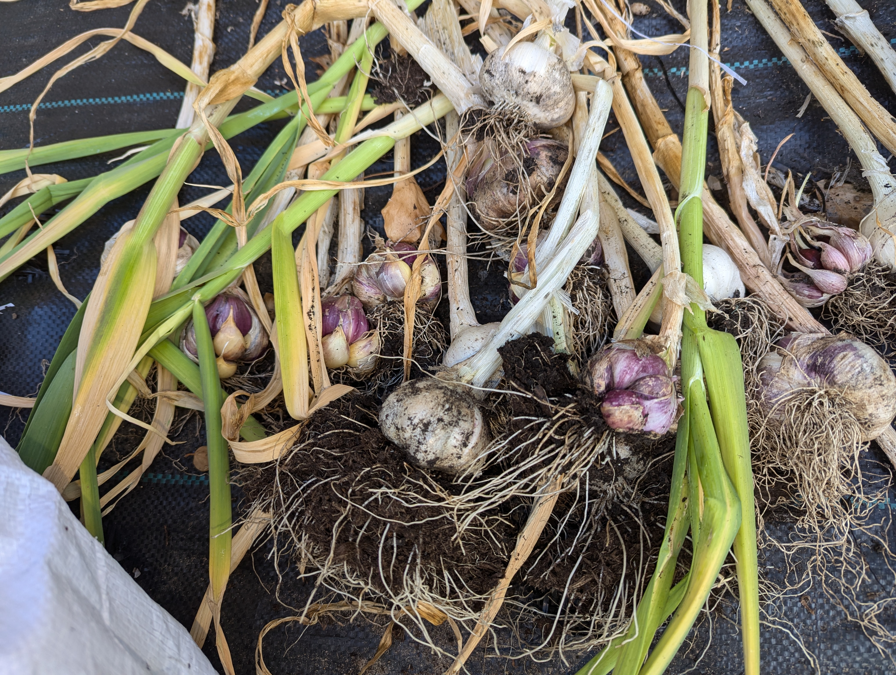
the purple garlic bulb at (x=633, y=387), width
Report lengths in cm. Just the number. 4.4
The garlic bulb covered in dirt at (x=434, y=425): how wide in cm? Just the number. 5.0
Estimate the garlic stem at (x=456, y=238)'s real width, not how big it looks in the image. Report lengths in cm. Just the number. 1.0
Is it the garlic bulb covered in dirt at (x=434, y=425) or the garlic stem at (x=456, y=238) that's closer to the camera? garlic bulb covered in dirt
